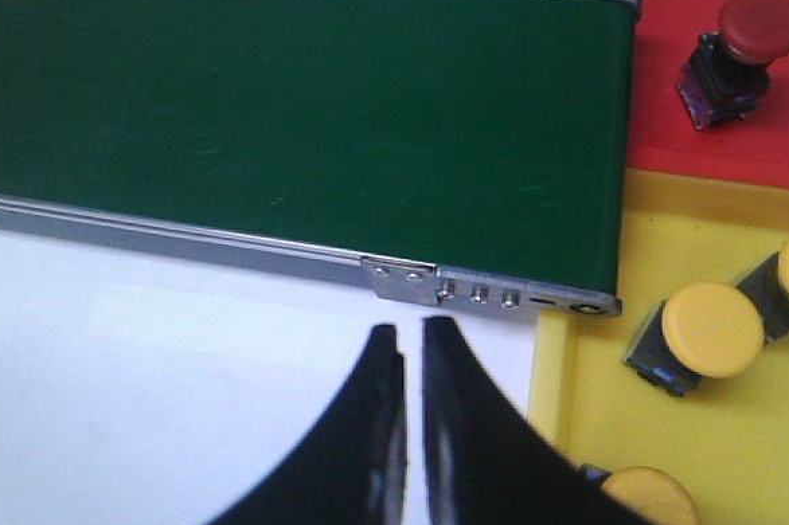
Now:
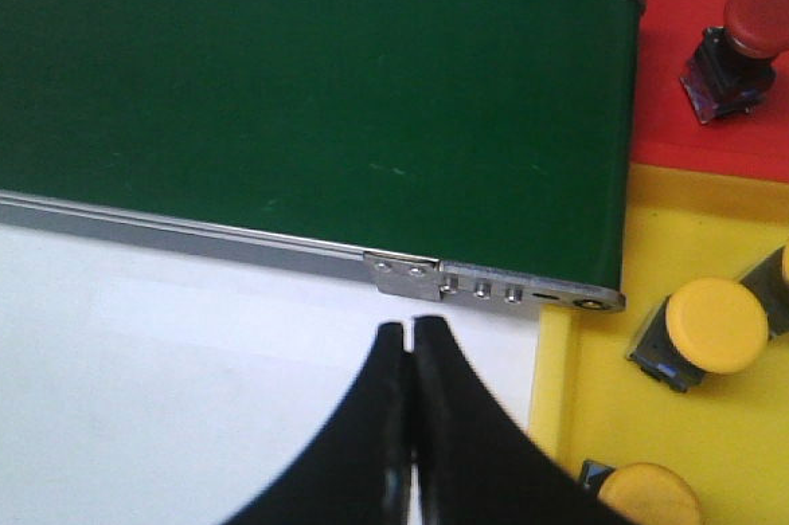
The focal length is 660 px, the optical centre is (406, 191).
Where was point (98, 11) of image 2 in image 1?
[98, 17]
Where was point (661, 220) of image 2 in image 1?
[658, 225]
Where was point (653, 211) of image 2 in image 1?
[650, 216]
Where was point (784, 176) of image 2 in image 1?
[779, 181]
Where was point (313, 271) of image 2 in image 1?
[311, 276]
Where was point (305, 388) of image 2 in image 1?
[303, 393]
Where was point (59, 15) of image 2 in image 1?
[59, 21]
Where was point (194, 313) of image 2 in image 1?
[192, 318]
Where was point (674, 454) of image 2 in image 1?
[670, 458]
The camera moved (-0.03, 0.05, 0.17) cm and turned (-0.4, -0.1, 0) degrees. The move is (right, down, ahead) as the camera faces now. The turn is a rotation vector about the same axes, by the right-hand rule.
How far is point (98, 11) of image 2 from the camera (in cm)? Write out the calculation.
Match in image 1: (98, 17)
Lens distortion: small
With the camera's turn undone = (98, 17) rotated by (0.4, 0.1, 0) degrees = (99, 12)
Parallax in x = 99 - 98 = 1 px, too small to triangulate
Depth by eye: about 34.7 cm
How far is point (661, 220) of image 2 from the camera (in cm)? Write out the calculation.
Match in image 1: (658, 225)
Lens distortion: small
With the camera's turn undone = (658, 225) rotated by (0.4, 0.1, 0) degrees = (659, 220)
Parallax in x = 659 - 661 = -2 px, too small to triangulate
Depth by eye: about 35.7 cm
